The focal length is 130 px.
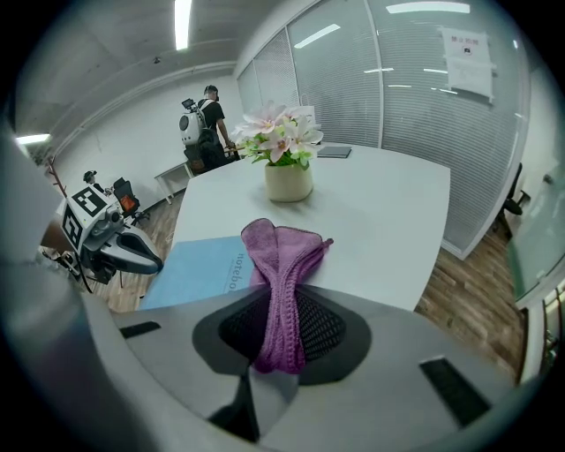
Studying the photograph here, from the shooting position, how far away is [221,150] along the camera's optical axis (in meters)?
0.973

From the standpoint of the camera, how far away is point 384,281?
0.124 metres

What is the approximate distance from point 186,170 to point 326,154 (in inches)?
137.43

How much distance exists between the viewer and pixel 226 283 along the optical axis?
15.0cm

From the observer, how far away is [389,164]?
0.398 m

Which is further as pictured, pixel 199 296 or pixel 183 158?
pixel 183 158

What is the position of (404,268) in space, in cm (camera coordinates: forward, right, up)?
(12.7, 14.9, -5.8)

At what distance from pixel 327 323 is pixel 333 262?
0.103 meters

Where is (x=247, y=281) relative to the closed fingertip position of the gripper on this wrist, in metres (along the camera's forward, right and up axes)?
(0.042, -0.036, -0.017)

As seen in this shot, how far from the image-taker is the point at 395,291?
0.366 ft

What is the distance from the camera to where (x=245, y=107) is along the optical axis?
269.7cm

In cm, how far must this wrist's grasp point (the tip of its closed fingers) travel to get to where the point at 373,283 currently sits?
11.1

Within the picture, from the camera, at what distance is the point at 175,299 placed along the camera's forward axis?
0.137 m

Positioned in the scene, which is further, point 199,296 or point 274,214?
point 274,214

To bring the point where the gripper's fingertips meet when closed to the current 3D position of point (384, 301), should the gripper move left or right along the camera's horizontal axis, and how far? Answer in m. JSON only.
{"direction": "right", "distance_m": 0.112}

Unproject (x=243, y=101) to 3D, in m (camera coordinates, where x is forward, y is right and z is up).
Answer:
(2.659, -1.045, 3.122)

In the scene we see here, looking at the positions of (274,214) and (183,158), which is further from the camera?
(183,158)

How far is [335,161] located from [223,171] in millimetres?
547

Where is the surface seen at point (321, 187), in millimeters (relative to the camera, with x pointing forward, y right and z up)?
(320, 94, 87)

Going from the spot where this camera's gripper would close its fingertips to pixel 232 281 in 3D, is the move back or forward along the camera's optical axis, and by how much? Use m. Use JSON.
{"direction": "forward", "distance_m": 0.046}

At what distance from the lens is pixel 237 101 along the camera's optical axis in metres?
2.698

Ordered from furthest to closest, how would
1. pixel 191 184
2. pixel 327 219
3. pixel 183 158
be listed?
pixel 183 158 → pixel 191 184 → pixel 327 219

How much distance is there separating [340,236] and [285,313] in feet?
0.456

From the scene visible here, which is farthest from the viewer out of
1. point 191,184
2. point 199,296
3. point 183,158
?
point 183,158

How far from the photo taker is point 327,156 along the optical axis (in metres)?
0.543

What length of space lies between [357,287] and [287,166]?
226 mm

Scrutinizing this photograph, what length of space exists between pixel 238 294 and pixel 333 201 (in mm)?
241
